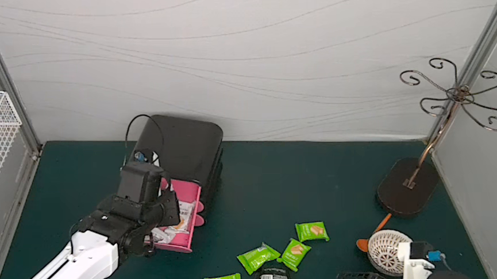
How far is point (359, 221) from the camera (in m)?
1.059
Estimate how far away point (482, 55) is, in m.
1.029
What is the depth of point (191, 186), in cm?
94.0
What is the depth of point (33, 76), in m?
1.107
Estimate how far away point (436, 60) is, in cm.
95.6
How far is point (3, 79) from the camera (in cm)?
106.7
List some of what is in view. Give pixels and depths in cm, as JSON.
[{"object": "green cookie packet", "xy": [308, 231], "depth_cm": 103.6}, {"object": "black mug tree stand", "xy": [409, 187], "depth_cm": 112.3}, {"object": "orange spoon", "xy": [362, 244], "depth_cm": 100.5}]
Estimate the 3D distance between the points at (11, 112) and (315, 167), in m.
0.761
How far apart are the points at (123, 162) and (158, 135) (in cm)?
38.9
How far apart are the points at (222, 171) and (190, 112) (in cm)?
20.5
